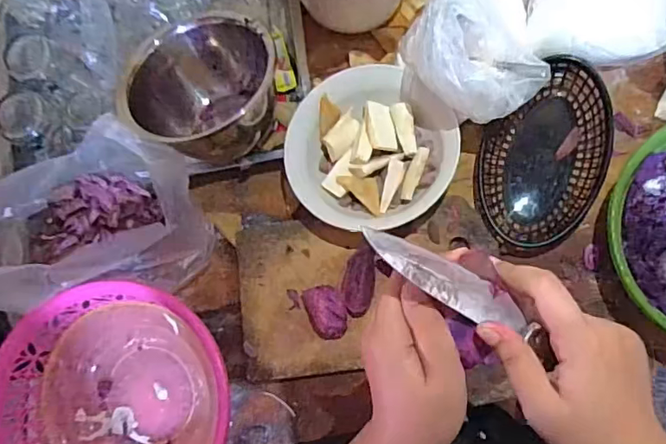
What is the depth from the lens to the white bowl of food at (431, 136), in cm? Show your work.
Opposite edges: (284, 148), (461, 148)
True size across the view ≈ 19.9 cm
Size in pixels = 461 - 284 = 177 px
Focal length ≈ 530 px
Distance = focal length · true size / size in pixels = 530 · 19.9 / 177 = 59.6 cm
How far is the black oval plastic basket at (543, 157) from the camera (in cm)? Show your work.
Opposite edges: (549, 59), (548, 251)
True size across the view ≈ 21.7 cm
Size in pixels = √((549 - 548)² + (251 - 59)²) = 192 px
Distance = focal length · true size / size in pixels = 530 · 21.7 / 192 = 59.9 cm
